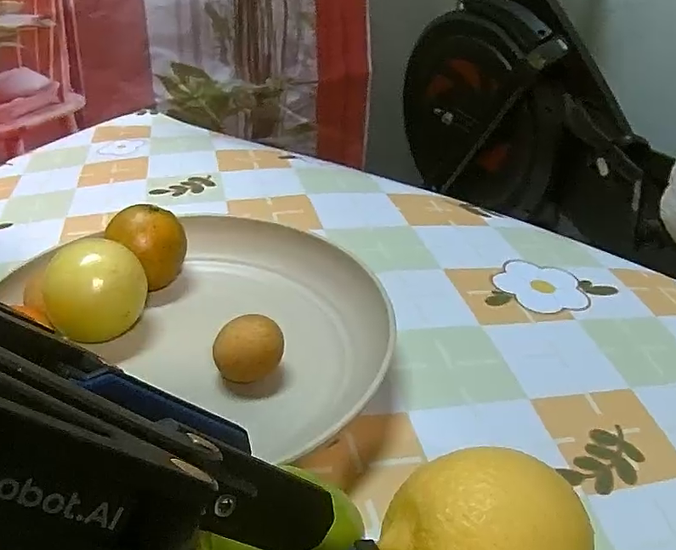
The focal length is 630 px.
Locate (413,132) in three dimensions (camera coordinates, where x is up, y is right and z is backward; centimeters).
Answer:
(33.3, 17.6, -144.4)

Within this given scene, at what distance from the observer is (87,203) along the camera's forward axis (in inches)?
16.99

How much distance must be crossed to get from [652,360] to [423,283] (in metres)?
0.13

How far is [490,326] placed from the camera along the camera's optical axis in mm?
308

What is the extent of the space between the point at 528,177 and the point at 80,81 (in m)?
0.81

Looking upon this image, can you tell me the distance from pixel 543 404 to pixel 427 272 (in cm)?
11.5

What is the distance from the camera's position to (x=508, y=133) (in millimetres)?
1185

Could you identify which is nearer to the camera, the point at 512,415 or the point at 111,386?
the point at 111,386

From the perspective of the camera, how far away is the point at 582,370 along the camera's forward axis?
28.1 centimetres

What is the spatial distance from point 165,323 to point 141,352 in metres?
0.02

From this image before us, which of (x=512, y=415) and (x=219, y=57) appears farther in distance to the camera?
(x=219, y=57)

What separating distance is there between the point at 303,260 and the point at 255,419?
10.1 centimetres

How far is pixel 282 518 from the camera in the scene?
133 mm

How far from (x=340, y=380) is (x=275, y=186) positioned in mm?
228

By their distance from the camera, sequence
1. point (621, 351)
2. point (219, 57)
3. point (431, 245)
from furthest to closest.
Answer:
point (219, 57) → point (431, 245) → point (621, 351)

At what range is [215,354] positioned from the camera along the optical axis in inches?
9.83

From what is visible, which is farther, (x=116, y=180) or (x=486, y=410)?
(x=116, y=180)

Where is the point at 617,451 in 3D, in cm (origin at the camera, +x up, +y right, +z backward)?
(-6.7, 11.6, -23.6)

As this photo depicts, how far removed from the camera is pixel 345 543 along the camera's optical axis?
15.4 cm

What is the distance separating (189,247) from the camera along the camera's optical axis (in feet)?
1.10

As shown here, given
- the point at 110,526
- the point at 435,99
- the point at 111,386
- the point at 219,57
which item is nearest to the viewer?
the point at 110,526

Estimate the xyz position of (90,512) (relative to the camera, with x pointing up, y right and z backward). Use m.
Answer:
(-0.029, -0.031, -0.072)

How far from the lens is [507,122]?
117.3 centimetres
